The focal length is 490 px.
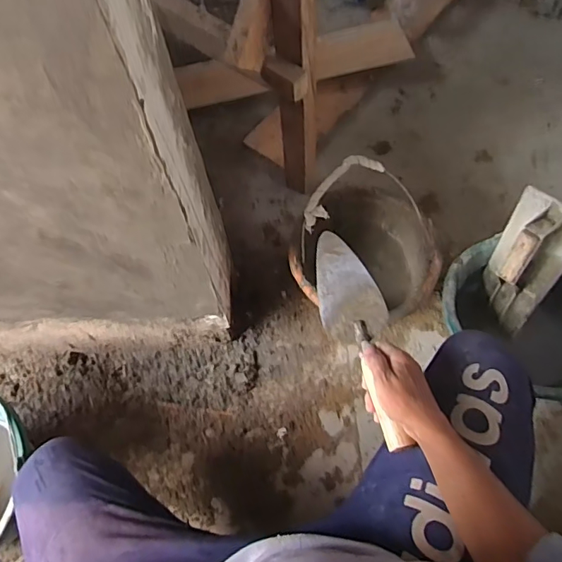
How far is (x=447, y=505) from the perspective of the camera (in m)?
0.52

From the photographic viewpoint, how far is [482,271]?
2.774 ft

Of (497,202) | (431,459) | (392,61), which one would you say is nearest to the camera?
(431,459)

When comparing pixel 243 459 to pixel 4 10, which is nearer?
pixel 4 10

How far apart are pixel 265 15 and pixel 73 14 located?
1.589 feet

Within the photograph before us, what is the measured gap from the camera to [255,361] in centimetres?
92.6

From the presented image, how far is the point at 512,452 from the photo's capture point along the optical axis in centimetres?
56.7

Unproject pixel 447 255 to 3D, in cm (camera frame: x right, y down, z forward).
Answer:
(34.6, -5.2, 102.4)

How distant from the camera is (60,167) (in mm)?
453

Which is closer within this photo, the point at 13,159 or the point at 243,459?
the point at 13,159

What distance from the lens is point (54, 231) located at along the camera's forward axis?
54.6cm

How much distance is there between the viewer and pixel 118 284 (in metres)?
0.67

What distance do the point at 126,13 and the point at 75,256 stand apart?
0.31 metres

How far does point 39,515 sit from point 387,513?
0.41 m

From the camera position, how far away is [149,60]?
1.453 ft

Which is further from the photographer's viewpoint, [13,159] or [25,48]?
[13,159]

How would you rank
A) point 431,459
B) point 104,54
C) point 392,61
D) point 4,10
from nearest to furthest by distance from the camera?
point 4,10 → point 104,54 → point 431,459 → point 392,61

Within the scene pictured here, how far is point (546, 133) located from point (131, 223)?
3.269 feet

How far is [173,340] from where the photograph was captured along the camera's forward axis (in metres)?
0.89

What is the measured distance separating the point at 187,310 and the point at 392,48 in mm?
841

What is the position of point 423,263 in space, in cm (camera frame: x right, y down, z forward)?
(24.6, -3.0, 84.6)

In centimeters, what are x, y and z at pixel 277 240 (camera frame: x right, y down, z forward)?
(-0.8, -8.5, 103.5)

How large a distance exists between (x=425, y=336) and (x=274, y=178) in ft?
1.57
